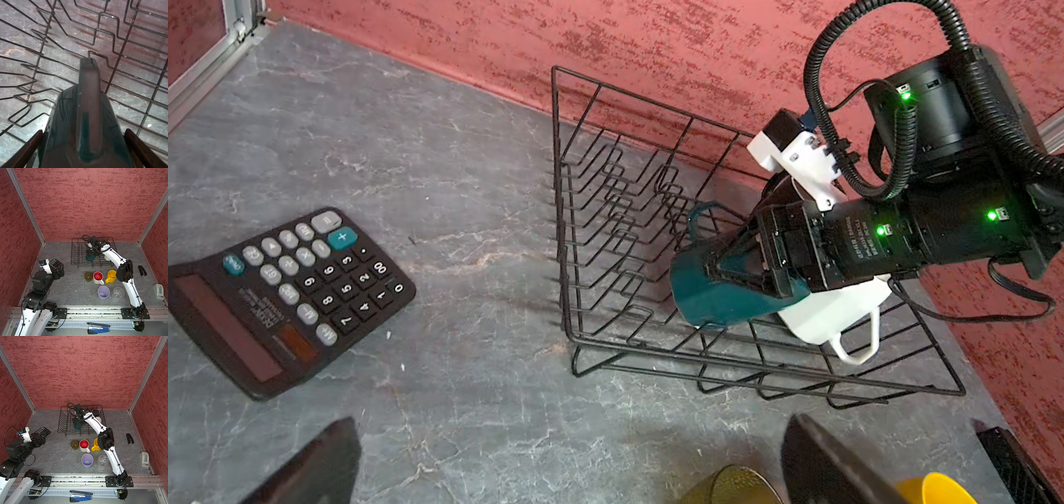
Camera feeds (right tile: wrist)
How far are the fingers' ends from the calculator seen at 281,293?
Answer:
32.1 cm
